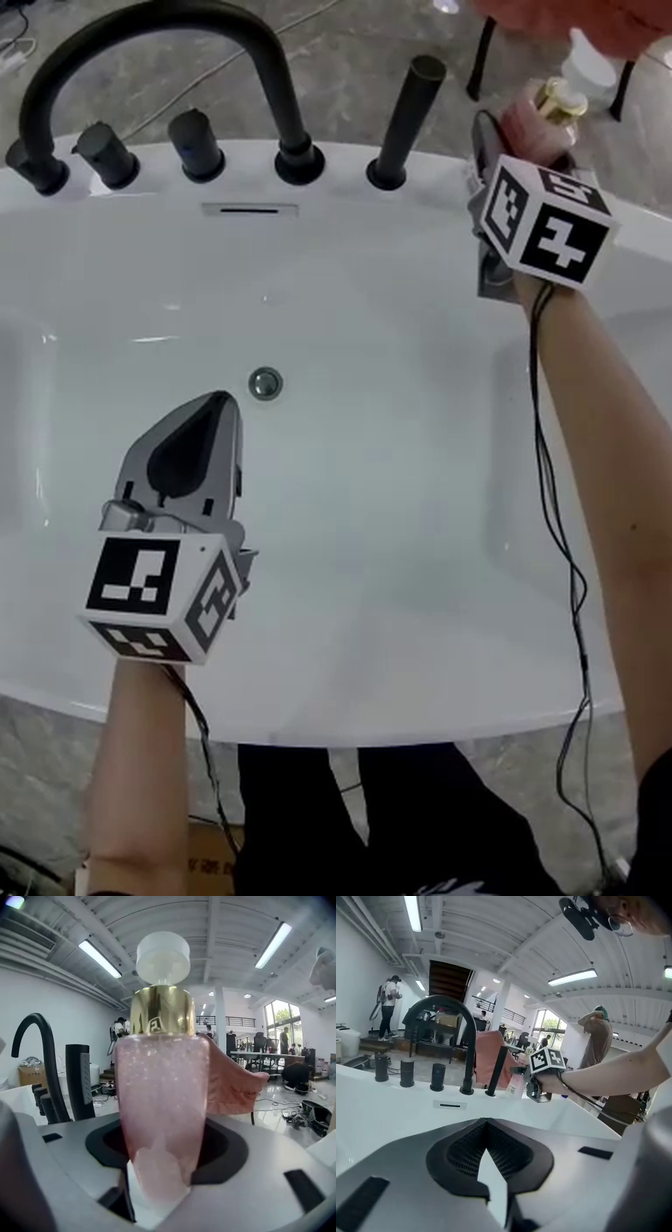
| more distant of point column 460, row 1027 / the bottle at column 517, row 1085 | point column 460, row 1027 |
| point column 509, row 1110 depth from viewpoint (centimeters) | 42 |
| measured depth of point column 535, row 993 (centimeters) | 324 |
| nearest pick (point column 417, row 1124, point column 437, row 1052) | point column 417, row 1124 |
